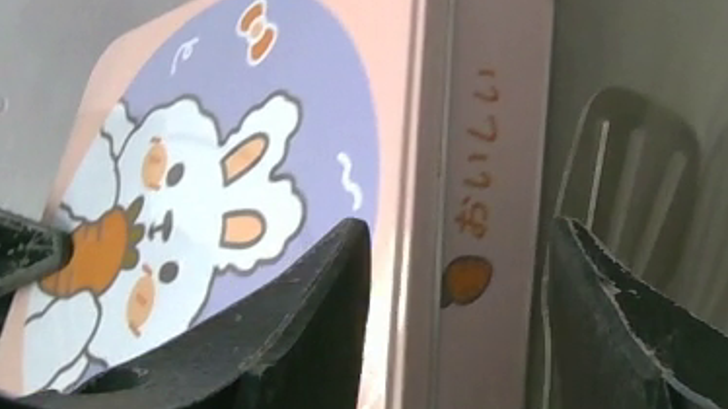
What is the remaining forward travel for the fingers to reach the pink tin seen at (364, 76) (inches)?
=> 2.3 inches
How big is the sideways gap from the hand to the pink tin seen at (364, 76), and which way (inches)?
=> Left: 1.0 inches
